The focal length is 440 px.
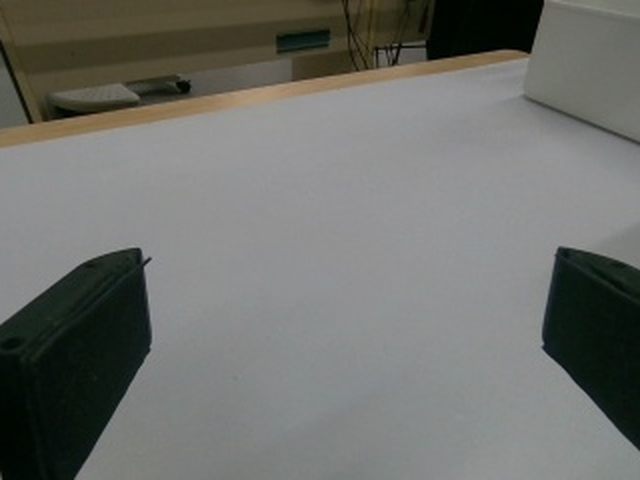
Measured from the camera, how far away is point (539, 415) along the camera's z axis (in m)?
0.182

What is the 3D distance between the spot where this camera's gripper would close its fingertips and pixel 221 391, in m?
0.101

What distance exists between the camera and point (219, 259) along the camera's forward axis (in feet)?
0.815

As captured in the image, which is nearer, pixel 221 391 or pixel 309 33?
pixel 221 391

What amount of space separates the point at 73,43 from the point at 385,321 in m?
1.339

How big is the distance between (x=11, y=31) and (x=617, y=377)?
1.442 meters

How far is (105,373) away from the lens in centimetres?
7.4

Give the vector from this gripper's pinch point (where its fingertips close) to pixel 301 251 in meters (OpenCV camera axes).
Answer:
(-0.016, -0.001, 0.143)

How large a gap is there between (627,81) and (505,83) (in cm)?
14.6

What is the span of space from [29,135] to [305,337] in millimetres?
365

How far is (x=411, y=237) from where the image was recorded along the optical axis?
0.273 m

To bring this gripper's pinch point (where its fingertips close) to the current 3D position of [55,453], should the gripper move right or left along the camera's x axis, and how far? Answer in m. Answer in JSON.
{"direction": "left", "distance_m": 0.043}

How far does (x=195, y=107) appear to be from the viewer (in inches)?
18.51

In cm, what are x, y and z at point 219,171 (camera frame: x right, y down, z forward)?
(-7.7, -5.2, 32.6)

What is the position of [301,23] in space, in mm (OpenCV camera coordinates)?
(-67, -748, 1489)

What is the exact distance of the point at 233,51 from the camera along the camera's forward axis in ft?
4.672

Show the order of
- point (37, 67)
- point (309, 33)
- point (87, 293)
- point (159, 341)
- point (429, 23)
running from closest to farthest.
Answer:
1. point (87, 293)
2. point (159, 341)
3. point (37, 67)
4. point (309, 33)
5. point (429, 23)

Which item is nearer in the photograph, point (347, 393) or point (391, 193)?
point (347, 393)

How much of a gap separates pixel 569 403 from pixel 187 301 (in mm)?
181

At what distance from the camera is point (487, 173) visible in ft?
1.121

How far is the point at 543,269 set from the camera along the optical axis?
0.837ft

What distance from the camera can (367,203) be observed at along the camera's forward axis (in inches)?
11.86

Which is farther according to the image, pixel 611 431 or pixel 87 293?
pixel 611 431

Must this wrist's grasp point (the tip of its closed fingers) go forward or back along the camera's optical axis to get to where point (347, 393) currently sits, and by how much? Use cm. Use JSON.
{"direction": "forward", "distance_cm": 7.2}

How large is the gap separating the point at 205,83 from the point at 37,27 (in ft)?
3.414

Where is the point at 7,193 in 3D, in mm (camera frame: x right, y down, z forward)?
(-217, -33, 290)

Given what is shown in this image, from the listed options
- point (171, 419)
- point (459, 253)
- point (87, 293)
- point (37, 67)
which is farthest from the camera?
point (37, 67)
